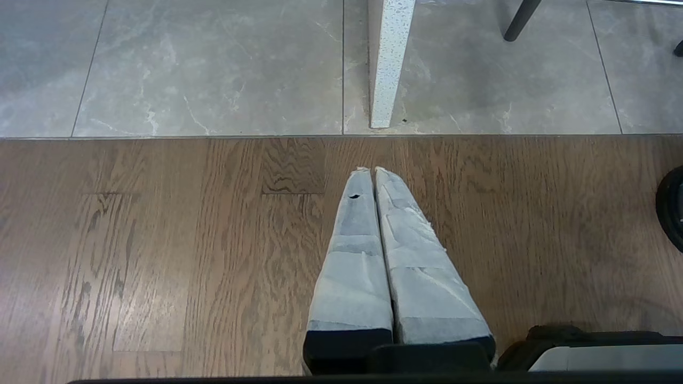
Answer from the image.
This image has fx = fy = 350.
Input: How much distance lies between point (x=169, y=211) and point (x=153, y=189), point to point, in cm? Digits only.
Output: 6.4
Input: Tell me the distance from the viewpoint to point (x=49, y=329). (in cm) Digits only.
Output: 66.3
Input: Distance of point (x=519, y=137) from camera < 160 centimetres? Yes or no?
Output: yes
Input: Check: point (x=521, y=298) nearer than 40 centimetres to camera? Yes or no?
Output: no
Input: Straight-line distance, point (x=521, y=298) to point (x=26, y=189), in cm? Digits only.
Output: 104.7
Input: the depth at point (x=212, y=259), in cm? Digits only.
Output: 69.4
